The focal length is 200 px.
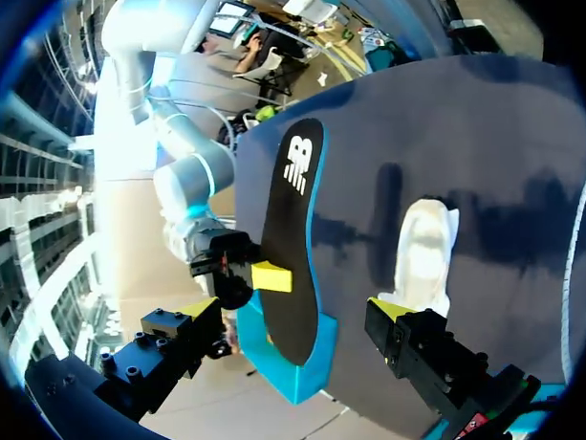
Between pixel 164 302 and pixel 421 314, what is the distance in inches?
107.71

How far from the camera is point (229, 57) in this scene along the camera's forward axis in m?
1.419

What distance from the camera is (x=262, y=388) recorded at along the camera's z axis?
1445 mm

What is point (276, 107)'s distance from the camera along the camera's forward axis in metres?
1.975

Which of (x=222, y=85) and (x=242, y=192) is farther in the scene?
(x=222, y=85)

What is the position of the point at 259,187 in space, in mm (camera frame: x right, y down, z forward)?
(-132, -127, 786)

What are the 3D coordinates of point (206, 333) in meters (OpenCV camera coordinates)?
(-0.042, 0.055, 0.080)

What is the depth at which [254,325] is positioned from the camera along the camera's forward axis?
750mm

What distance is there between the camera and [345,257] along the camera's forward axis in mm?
476

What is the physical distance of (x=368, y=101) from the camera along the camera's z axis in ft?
1.301

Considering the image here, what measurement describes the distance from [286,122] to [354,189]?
36.4cm

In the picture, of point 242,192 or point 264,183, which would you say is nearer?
point 264,183

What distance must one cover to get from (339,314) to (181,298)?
2.407 metres

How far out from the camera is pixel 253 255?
0.825 ft

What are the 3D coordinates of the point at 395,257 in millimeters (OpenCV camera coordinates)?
(210, 77, 374)

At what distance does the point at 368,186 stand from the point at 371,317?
372 millimetres

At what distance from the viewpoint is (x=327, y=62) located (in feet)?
4.576

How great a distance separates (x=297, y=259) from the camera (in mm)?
177

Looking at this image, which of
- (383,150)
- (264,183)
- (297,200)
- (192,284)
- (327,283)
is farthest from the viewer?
(192,284)

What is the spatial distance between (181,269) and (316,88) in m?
2.449

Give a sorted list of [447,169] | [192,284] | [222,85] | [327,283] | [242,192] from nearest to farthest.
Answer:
[447,169] < [327,283] < [242,192] < [222,85] < [192,284]

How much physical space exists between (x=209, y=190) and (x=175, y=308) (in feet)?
7.838
